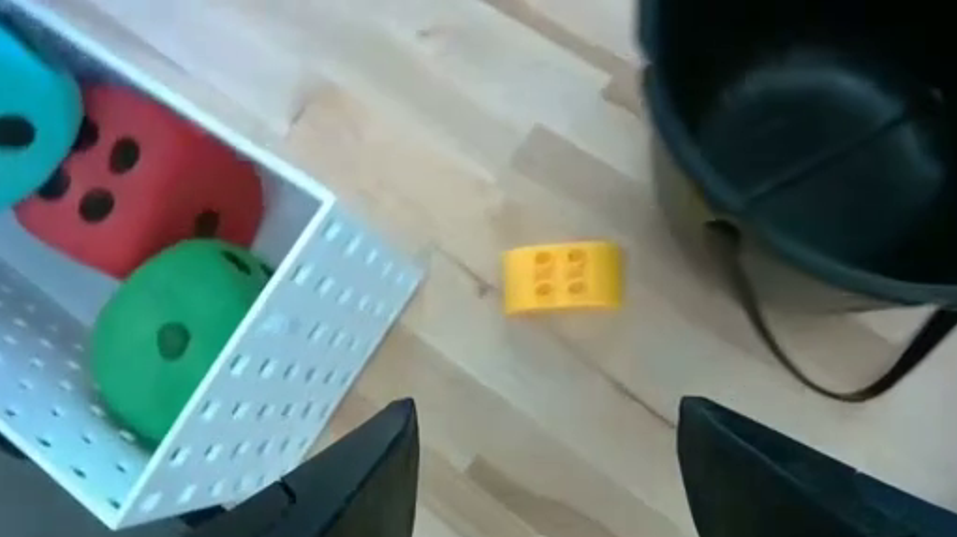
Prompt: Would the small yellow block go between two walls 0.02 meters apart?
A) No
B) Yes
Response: A)

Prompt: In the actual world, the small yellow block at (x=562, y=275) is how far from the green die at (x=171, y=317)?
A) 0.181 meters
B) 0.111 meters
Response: A)

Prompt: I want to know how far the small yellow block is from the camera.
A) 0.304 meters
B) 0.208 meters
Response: A)

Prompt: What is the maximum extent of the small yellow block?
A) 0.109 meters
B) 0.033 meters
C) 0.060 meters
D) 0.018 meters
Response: C)

